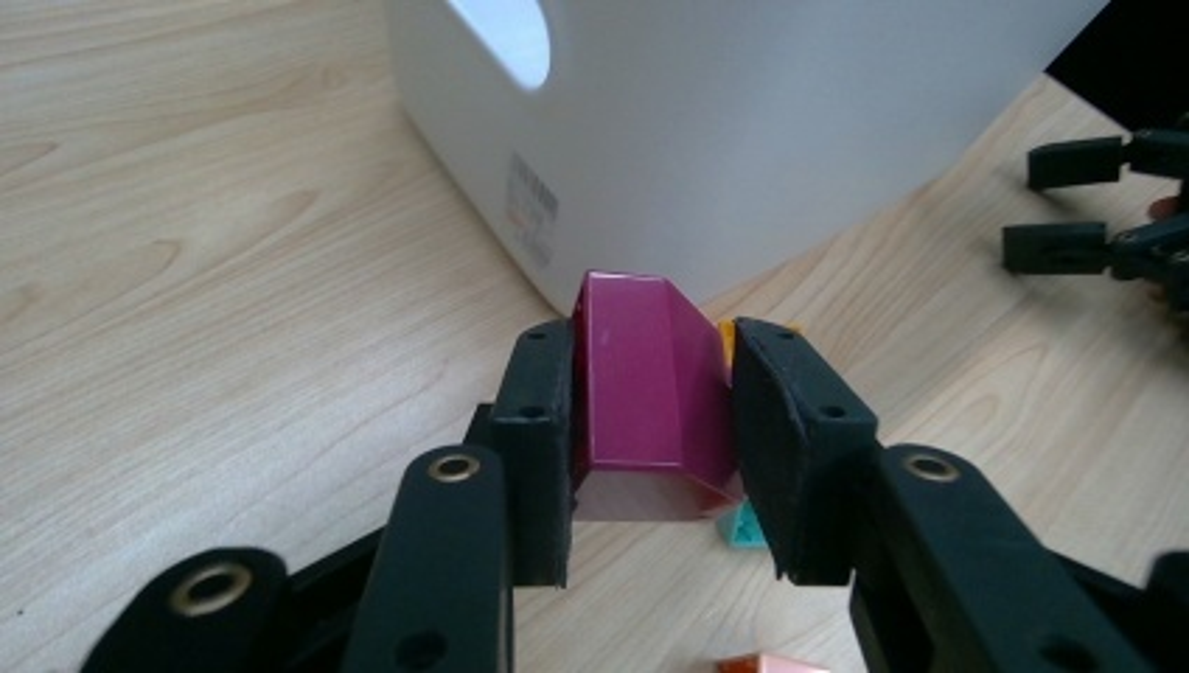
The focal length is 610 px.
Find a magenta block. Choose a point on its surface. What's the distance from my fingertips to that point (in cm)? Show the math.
Where the fingertips would meet: pixel (646, 377), depth ≈ 11.4 cm
Magenta block: pixel (654, 455), depth ≈ 8.6 cm
Forward = object depth − fingertip depth = 8.6 − 11.4 = -2.8 cm
Right of the fingertips ≈ -0.1 cm
Down from the fingertips ≈ 0.9 cm
Distance = √(forward² + right² + down²) = √((-2.8)² + (-0.1)² + 0.9²) = 2.9 cm
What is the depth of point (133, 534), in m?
0.17
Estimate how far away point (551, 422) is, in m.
0.07
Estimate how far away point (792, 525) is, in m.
0.08
